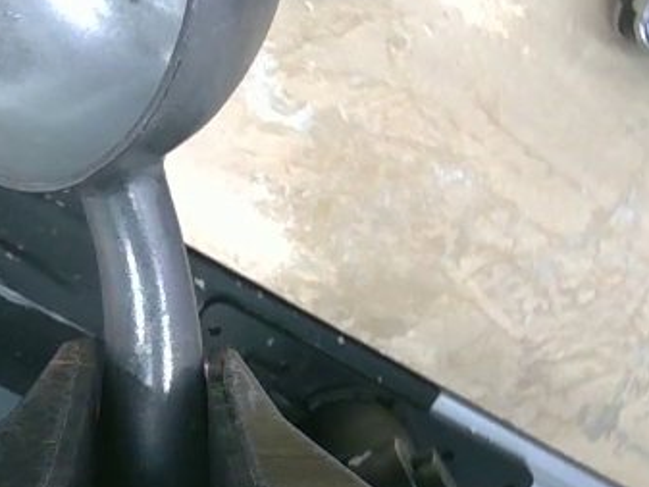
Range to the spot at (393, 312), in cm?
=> It's 43.3 cm away.
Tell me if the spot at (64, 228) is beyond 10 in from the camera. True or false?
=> True
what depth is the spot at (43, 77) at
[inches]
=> The depth is 5.2 in.
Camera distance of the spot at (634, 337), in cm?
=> Close to 45.6 cm.
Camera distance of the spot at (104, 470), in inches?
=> Its depth is about 4.7 in.
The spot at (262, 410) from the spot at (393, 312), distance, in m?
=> About 0.324 m, straight-line.
